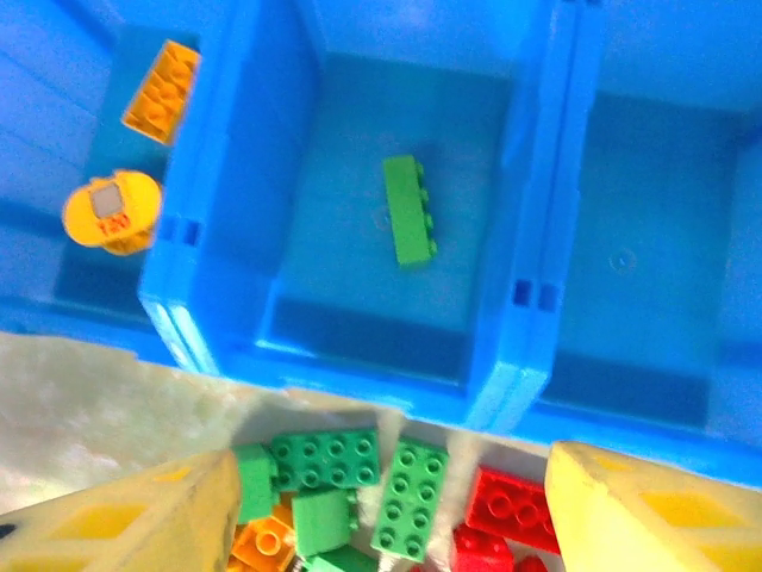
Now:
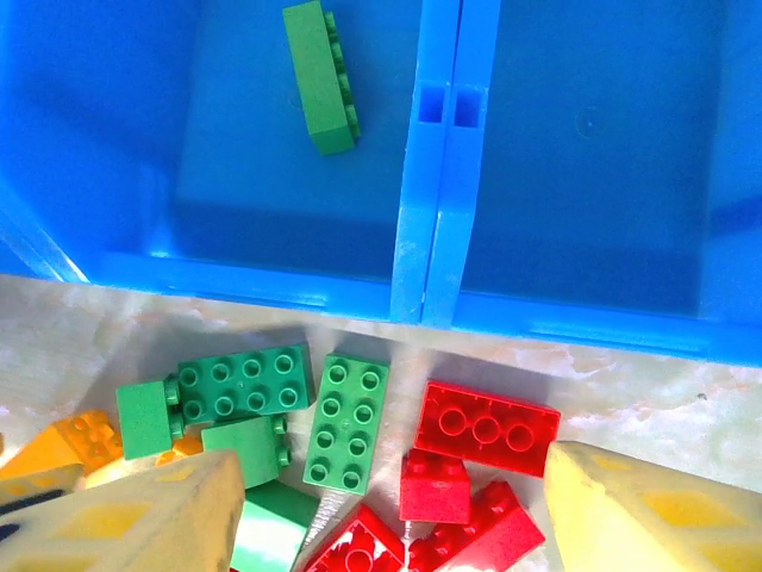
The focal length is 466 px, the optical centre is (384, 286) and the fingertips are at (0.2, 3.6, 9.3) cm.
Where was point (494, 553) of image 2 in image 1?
out of view
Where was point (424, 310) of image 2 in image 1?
[492, 423]
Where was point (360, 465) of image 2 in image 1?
[420, 536]
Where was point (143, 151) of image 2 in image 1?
[261, 264]
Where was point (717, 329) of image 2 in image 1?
[722, 448]
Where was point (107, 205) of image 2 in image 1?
[238, 312]
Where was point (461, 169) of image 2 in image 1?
[541, 342]
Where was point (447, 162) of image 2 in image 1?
[531, 336]
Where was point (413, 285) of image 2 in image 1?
[489, 408]
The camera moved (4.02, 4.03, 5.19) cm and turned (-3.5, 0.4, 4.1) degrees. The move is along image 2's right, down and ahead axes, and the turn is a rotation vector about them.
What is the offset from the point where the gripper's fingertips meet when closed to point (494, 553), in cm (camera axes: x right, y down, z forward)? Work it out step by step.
Match in image 1: out of view, so can't triangulate
Depth ≈ 20.6 cm
Right of the camera = (x − centre x) × depth ÷ focal length = (494 − 384) × 20.6 ÷ 466 = 4.9 cm
Down from the camera = (y − centre y) × depth ÷ focal length = (553 − 286) × 20.6 ÷ 466 = 11.8 cm
Offset = (right, down, depth) − fingertips = (4.9, 11.8, 20.6) − (0.2, 3.6, 9.3) = (4.7, 8.2, 11.3) cm
Between the fingers? no
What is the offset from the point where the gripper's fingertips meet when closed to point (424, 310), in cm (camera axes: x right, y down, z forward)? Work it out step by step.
Match in image 1: (492, 423)
Lens distortion: small
With the camera's turn undone = (492, 423) rotated by (3.5, -0.4, -4.1) degrees = (495, 385)
Shift in y = 385 − 310 = 75 px
Pixels from centre = 385 − 286 = 99 px
Depth = (focal length × move down − pixels from centre × move ahead) ÷ shift = (466 × 4.03 − 99 × 5.19) ÷ 75 = (1877.98 − 513.81) ÷ 75 = 1364.17 ÷ 75 = 18.2 cm
Right of the camera = (x − centre x) × depth ÷ focal length = (424 − 384) × 18.2 ÷ 466 = 1.6 cm
Down from the camera = (y − centre y) × depth ÷ focal length = (310 − 286) × 18.2 ÷ 466 = 0.9 cm
Offset = (right, down, depth) − fingertips = (1.6, 0.9, 18.2) − (0.2, 3.6, 9.3) = (1.4, -2.7, 8.9) cm
Between the fingers? no
